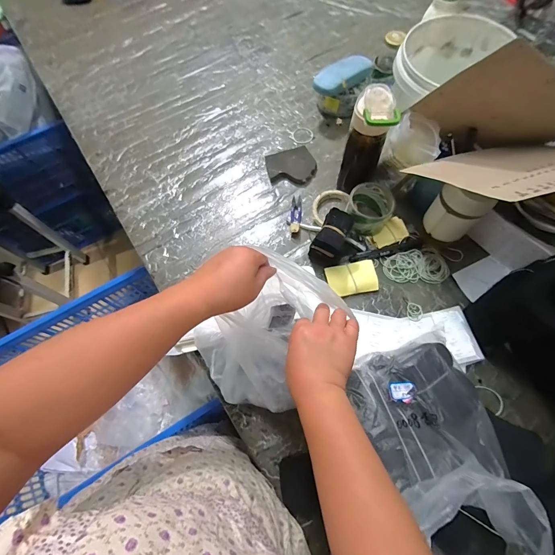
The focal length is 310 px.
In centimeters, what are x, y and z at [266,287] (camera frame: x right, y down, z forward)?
(-1.6, 1.4, 44.7)

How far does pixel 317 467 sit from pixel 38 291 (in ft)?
3.889

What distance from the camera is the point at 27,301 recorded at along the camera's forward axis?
1.354 m

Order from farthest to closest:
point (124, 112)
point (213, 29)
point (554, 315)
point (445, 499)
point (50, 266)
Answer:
point (50, 266), point (213, 29), point (124, 112), point (554, 315), point (445, 499)

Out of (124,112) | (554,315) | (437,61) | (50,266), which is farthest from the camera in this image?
(50,266)

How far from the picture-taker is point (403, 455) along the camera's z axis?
411mm

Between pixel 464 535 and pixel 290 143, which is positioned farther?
pixel 290 143

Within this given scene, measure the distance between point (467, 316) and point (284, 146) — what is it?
525 millimetres

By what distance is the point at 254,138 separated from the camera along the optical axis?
74.5 cm

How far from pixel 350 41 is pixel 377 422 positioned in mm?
942

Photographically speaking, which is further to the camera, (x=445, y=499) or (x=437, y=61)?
(x=437, y=61)

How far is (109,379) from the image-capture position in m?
0.294

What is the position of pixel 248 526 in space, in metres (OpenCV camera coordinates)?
(-0.029, 0.247, 0.309)

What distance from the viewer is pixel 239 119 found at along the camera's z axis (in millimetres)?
770

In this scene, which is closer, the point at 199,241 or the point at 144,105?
the point at 199,241

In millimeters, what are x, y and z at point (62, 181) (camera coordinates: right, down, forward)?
(-847, -377, 1224)

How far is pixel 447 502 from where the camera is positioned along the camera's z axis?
34.7 cm

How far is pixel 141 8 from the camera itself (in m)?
0.940

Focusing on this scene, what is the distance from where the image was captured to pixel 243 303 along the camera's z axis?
0.376m

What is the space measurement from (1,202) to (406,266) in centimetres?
124.0

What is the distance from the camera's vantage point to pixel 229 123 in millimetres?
762

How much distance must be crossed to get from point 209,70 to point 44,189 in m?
0.830

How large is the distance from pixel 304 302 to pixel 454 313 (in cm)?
28.9
